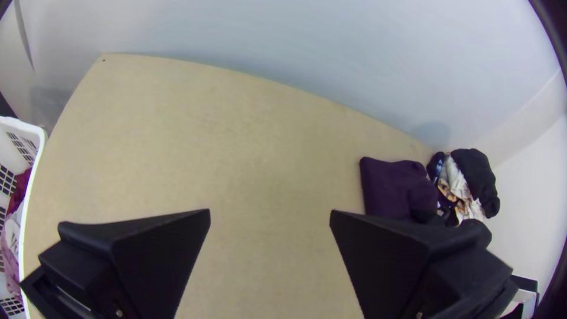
Query: Which is at a greater distance from the camera, the surface at (381, 173) or the surface at (383, 100)? Answer in a sentence.
Result: Of the surface at (381, 173) and the surface at (383, 100), the one with the larger depth is the surface at (383, 100).
Query: Which is at a greater distance from the camera, the surface at (228, 195) or the surface at (209, 69)? Answer in a sentence.
Result: Of the surface at (228, 195) and the surface at (209, 69), the one with the larger depth is the surface at (209, 69).
Query: Which is at a greater distance from the camera, the surface at (233, 18) or the surface at (371, 200)? Answer in a sentence.
Result: Of the surface at (233, 18) and the surface at (371, 200), the one with the larger depth is the surface at (371, 200).
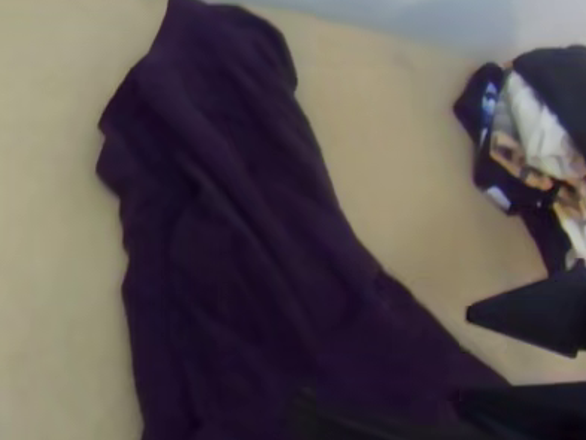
Query: Which is at a greater distance from the camera, the surface at (67, 51) or the surface at (468, 257)? Answer in a sentence.
Result: Of the surface at (67, 51) and the surface at (468, 257), the one with the larger depth is the surface at (468, 257).
Query: Which is at a greater distance from the camera, the surface at (380, 61) or the surface at (263, 355)? Answer in a sentence.
Result: Of the surface at (380, 61) and the surface at (263, 355), the one with the larger depth is the surface at (380, 61).
Query: Which is at a greater distance from the camera, the surface at (547, 375) or the surface at (290, 252)? Answer in a sentence.
Result: Of the surface at (547, 375) and the surface at (290, 252), the one with the larger depth is the surface at (547, 375).
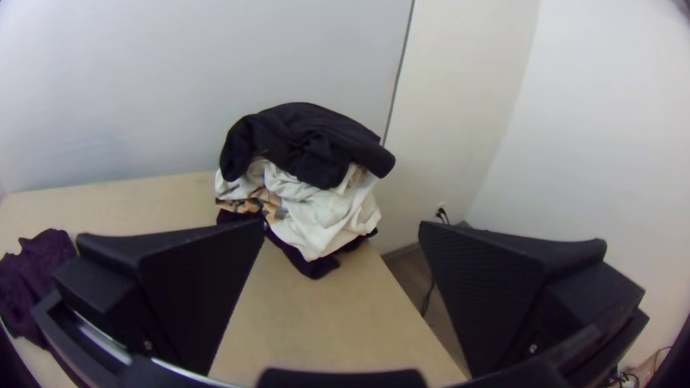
Query: Which is at a greater distance from the camera, the surface at (476, 42) or the surface at (162, 50)? Answer in a sentence.
Result: Of the surface at (476, 42) and the surface at (162, 50), the one with the larger depth is the surface at (476, 42).
Query: Which is at a greater distance from the camera, the surface at (368, 50) or the surface at (228, 83)? Answer in a sentence.
Result: Of the surface at (368, 50) and the surface at (228, 83), the one with the larger depth is the surface at (368, 50).
Query: Which is at a greater distance from the camera, the surface at (481, 203) or the surface at (339, 184)? Answer in a sentence.
Result: Of the surface at (481, 203) and the surface at (339, 184), the one with the larger depth is the surface at (481, 203).
